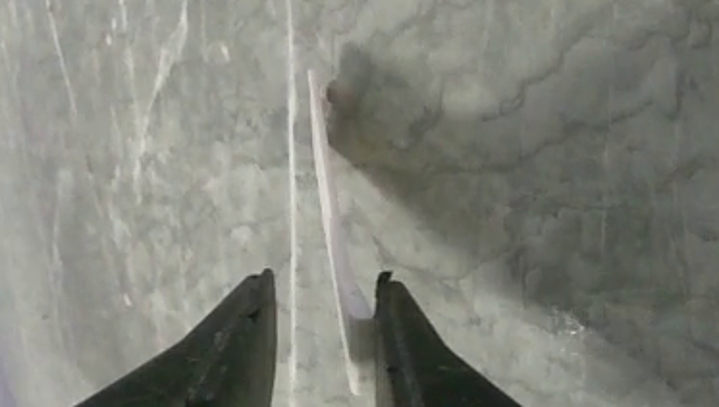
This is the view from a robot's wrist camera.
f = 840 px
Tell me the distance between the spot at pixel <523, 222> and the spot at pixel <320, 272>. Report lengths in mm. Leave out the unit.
77
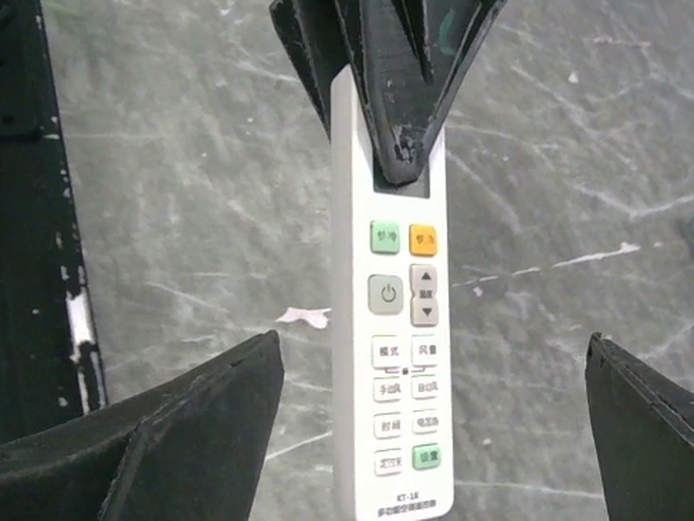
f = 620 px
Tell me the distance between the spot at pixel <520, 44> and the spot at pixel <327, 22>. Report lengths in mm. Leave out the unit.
407
